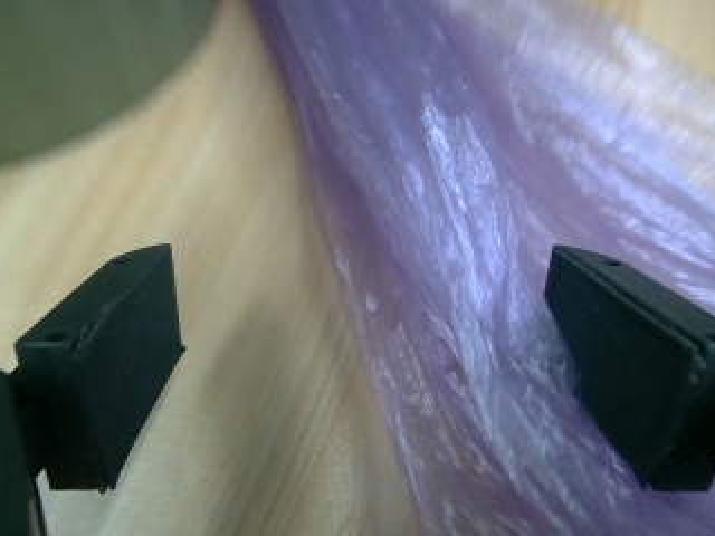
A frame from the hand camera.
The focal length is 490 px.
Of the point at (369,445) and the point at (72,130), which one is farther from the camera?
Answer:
That's the point at (72,130).
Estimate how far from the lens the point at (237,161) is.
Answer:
About 153 millimeters.
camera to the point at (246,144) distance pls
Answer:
It's about 157 millimeters away.
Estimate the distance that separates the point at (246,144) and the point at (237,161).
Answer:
8 millimeters
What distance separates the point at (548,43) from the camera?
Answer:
About 192 millimeters from the camera.
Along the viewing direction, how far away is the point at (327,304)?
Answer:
130 millimeters or so.
